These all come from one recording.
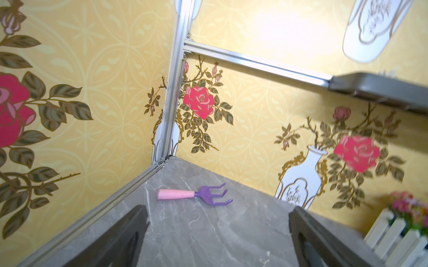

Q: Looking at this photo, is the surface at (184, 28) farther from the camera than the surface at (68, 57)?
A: Yes.
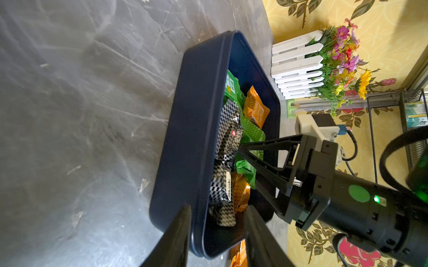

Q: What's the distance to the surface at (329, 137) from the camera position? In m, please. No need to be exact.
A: Approximately 0.21 m.
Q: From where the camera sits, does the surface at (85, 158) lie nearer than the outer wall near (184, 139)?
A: Yes.
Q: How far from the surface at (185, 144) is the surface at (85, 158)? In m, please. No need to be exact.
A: Approximately 0.07 m.
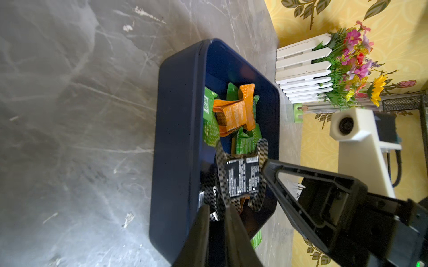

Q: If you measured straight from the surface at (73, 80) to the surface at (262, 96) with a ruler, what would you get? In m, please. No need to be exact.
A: Approximately 0.24 m.
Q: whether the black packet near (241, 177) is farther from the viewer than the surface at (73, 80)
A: Yes.
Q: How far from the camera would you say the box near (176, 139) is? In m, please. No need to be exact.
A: Approximately 0.12 m.
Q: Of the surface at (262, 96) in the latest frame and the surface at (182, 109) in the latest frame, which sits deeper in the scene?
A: The surface at (262, 96) in the latest frame.
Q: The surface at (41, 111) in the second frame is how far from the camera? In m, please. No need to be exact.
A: Approximately 0.08 m.
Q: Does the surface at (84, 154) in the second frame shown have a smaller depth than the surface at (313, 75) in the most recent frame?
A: Yes.
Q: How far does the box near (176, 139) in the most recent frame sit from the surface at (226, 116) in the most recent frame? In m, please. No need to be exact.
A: Approximately 0.09 m.
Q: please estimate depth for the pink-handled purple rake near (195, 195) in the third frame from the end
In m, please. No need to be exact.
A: Approximately 0.44 m.
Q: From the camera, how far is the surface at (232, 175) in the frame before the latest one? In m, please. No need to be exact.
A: Approximately 0.22 m.
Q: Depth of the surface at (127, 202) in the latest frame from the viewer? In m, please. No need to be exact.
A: Approximately 0.12 m.
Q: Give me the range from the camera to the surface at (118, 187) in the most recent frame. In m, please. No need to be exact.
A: Approximately 0.12 m.
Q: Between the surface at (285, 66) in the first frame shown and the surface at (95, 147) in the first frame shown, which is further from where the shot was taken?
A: The surface at (285, 66) in the first frame shown.
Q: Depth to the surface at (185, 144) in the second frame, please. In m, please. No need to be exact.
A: Approximately 0.13 m.
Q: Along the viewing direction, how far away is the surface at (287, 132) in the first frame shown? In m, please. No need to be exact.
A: Approximately 0.52 m.
